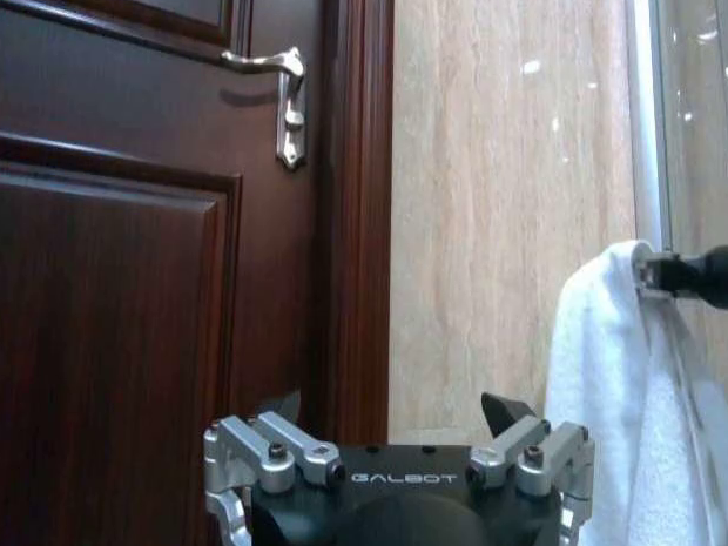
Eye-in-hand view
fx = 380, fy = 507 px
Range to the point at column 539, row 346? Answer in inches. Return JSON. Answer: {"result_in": 22.3}
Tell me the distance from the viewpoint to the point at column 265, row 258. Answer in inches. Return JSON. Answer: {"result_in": 21.6}
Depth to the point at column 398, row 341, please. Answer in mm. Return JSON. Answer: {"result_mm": 499}
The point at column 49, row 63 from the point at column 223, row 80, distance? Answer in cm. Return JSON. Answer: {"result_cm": 20.1}
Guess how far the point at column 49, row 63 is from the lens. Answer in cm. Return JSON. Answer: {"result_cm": 49.1}
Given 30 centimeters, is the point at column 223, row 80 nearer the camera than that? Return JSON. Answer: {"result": false}
